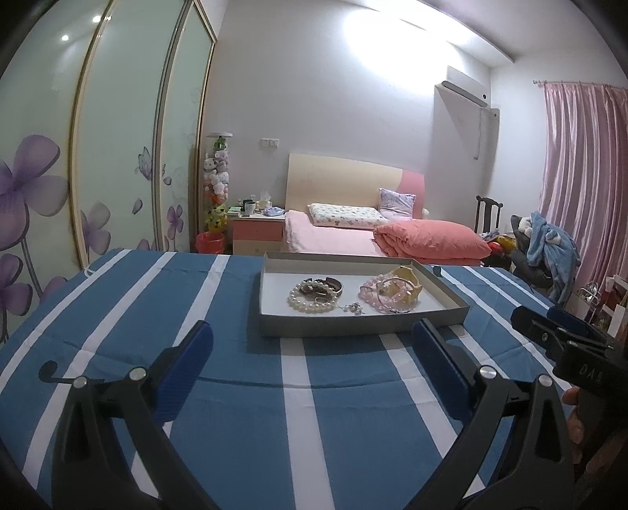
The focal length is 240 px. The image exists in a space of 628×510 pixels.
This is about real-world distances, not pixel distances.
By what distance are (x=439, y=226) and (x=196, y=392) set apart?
1.57 metres

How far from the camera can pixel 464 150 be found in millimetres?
2397

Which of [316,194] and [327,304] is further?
[316,194]

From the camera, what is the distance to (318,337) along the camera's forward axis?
0.968ft

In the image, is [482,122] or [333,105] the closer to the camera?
[333,105]

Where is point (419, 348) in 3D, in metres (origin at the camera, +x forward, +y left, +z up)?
(0.097, -0.049, -0.043)

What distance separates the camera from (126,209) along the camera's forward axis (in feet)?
3.19

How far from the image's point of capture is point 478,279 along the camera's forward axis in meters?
0.53

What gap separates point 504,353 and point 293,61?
2635mm

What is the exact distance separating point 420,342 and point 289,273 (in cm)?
36.9

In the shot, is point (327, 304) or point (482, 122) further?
point (482, 122)

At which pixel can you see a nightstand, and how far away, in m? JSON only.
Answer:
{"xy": [257, 231], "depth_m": 2.033}

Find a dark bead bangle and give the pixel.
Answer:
(326, 286)

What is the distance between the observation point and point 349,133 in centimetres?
217.0

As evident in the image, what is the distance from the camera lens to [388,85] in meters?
2.01

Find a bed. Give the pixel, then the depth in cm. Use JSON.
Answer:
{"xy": [353, 239], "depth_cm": 172.9}

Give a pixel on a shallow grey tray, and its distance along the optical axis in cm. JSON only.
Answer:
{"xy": [353, 325], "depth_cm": 29.4}

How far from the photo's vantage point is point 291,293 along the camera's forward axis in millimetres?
374

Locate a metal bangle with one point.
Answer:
(387, 300)

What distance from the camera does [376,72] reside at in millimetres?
1945

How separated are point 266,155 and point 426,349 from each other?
7.633ft

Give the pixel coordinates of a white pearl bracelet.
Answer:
(310, 304)

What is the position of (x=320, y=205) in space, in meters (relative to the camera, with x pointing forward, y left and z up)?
(2.216, -0.063, 0.472)
